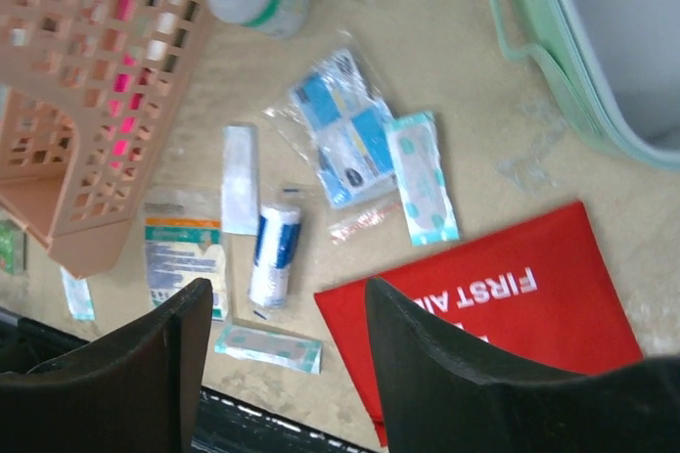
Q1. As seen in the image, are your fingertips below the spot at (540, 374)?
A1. No.

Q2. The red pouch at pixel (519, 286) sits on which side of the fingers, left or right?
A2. Right.

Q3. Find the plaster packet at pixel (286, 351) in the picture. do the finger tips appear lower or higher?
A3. Higher.

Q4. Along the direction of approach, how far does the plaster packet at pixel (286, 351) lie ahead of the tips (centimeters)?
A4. 6.7 cm.

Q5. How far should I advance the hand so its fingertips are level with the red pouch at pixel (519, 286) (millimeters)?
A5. 63 mm.

